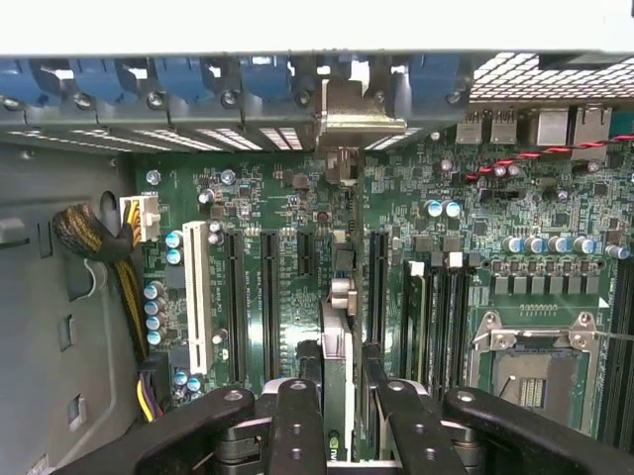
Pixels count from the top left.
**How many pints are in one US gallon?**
Eight pints

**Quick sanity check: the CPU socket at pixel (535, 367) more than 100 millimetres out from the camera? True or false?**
true

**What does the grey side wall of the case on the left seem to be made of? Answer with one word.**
Metal

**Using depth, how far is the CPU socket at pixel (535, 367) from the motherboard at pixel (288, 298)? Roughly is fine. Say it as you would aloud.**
one hundred fifty-two millimetres

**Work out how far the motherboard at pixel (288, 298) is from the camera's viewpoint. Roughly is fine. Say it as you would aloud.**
two hundred twenty-six millimetres

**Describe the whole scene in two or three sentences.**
The view looks down into an open computer case with a green circuit board covered in slots, chips and capacitors. A dark gripper reaches in from the bottom and is at an upright card near the middle of the board. A bundle of cables runs along the grey case wall on the left, and a processor socket sits at the lower right.

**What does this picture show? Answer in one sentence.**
It shows a black gripper working on a card inside an open desktop computer or server case.

